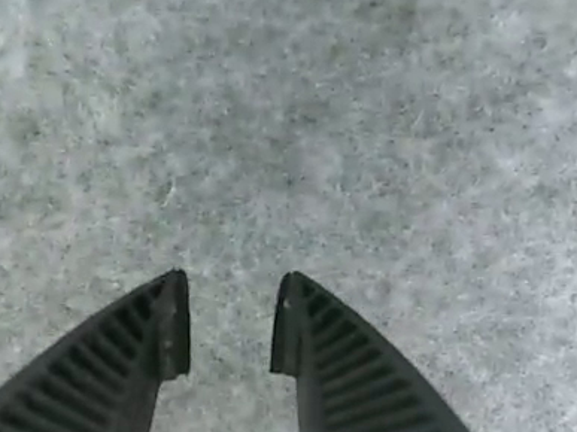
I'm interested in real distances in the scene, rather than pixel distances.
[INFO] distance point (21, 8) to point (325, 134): 7.7 cm.
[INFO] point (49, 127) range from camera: 15.6 cm.
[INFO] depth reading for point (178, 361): 11.9 cm.
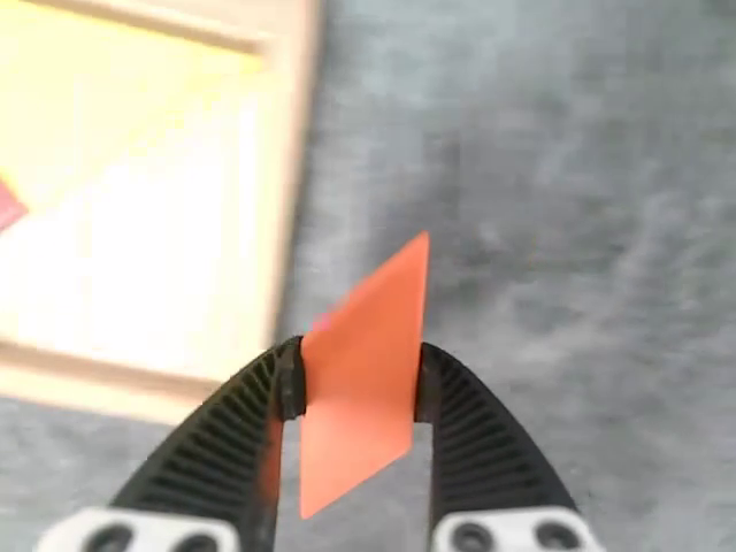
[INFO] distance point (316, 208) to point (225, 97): 3.6 cm.
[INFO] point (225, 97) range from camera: 12.8 cm.
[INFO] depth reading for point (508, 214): 14.3 cm.
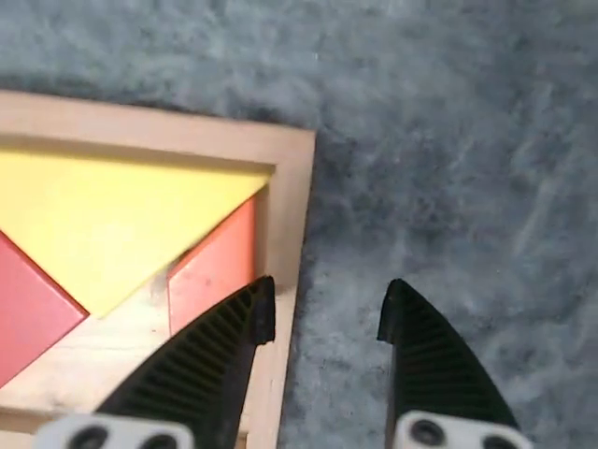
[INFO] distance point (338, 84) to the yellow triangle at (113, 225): 7.5 cm.
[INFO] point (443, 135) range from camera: 12.1 cm.
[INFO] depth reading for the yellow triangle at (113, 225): 12.1 cm.
